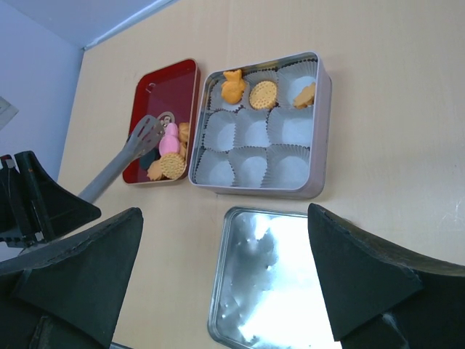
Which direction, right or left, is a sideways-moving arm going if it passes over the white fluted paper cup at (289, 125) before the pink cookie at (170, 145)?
Left
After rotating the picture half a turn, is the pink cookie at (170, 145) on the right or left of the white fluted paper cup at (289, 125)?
Right
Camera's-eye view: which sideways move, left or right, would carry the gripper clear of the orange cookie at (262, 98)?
Left
